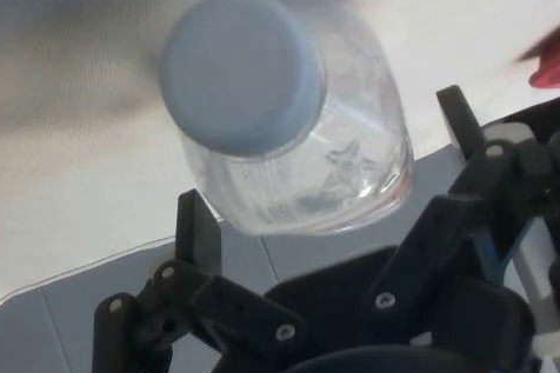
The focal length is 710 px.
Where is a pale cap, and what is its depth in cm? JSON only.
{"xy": [242, 71], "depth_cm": 14.2}
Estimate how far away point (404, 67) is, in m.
0.339
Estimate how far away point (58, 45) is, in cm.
18.0
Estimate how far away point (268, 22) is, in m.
0.140
